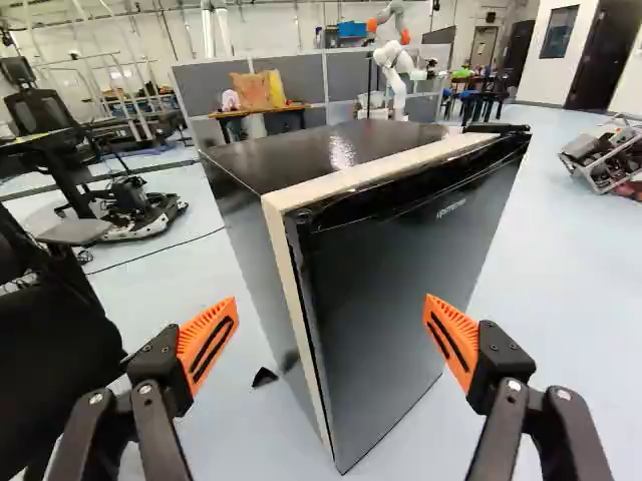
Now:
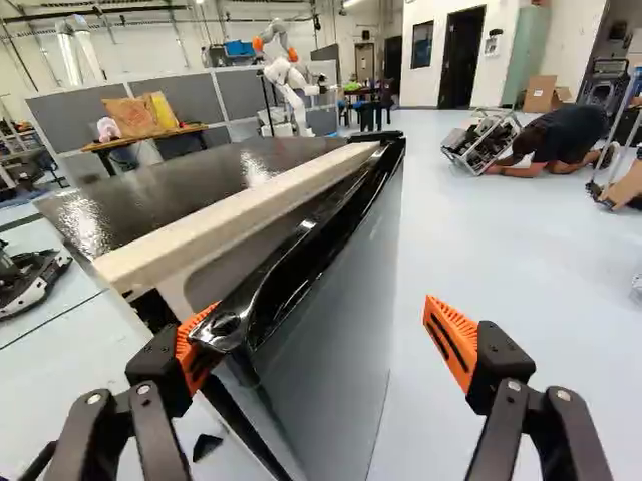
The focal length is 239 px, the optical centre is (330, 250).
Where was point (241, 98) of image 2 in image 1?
[344, 80]
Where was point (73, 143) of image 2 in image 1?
[202, 109]
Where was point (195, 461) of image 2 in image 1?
[254, 386]
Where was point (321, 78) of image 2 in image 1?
[432, 63]
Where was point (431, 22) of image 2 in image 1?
[576, 7]
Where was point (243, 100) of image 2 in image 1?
[346, 82]
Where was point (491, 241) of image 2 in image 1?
[598, 272]
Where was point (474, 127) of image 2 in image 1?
[609, 136]
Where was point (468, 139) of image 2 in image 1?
[598, 149]
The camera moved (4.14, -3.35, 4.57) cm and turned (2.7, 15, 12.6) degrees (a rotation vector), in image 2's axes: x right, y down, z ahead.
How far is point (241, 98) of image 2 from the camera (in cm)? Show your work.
Match in image 1: (344, 80)
Lens distortion: small
With the camera's turn undone = (344, 80) rotated by (-2.7, -15, -12.6) degrees = (245, 98)
Parallax in x = 245 - 241 = 4 px, too small to triangulate
Estimated depth ≈ 273.6 cm
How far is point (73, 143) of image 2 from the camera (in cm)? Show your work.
Match in image 1: (202, 109)
Lens distortion: too large to triangulate
Estimated depth ≈ 201.7 cm
